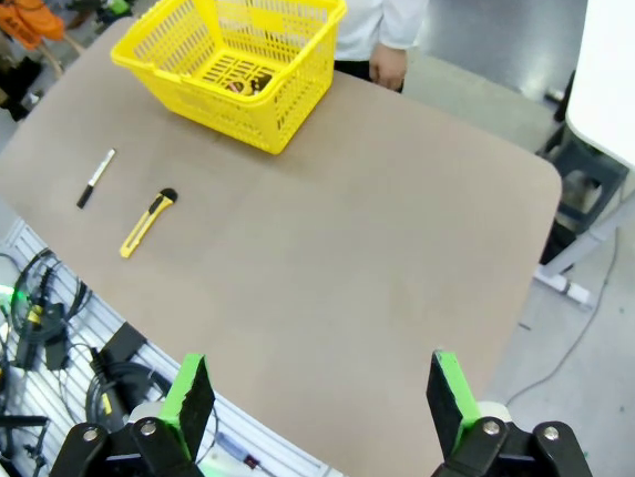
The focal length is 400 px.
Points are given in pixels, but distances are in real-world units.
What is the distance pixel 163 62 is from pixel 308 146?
33.4cm

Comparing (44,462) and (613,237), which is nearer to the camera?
(44,462)

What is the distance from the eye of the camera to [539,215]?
0.585 meters

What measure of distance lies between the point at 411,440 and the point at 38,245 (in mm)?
945

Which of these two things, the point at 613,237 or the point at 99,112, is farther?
the point at 613,237

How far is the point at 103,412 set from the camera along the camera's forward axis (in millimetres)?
678

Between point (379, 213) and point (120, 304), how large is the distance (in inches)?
17.71

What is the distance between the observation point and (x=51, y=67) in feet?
7.607

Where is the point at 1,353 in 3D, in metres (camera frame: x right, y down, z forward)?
(-0.773, 0.281, 0.739)

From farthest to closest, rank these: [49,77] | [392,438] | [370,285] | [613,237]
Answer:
[49,77], [613,237], [370,285], [392,438]

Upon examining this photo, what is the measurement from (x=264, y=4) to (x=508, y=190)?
1.747ft

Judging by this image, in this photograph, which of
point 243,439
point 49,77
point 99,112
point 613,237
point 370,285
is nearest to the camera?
point 370,285

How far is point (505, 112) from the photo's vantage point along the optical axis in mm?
1749

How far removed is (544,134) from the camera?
5.533 feet

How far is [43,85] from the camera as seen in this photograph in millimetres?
2245

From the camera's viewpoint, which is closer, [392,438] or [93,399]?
[392,438]

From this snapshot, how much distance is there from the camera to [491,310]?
54.2 centimetres

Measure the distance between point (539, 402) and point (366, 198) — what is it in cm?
120.5

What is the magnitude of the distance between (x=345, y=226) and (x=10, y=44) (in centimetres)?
302.8

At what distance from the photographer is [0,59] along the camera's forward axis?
6.330 feet

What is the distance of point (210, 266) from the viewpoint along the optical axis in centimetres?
61.8

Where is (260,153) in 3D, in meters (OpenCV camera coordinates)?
(-0.098, -0.147, 0.685)

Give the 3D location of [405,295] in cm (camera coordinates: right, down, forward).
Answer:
(12.6, 8.2, 56.6)
